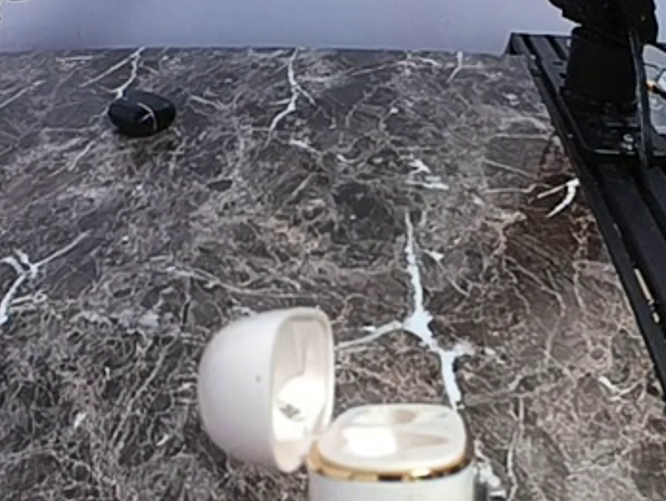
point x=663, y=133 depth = 48.2cm
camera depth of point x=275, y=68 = 61.2cm
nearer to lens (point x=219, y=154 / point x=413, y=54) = point x=219, y=154
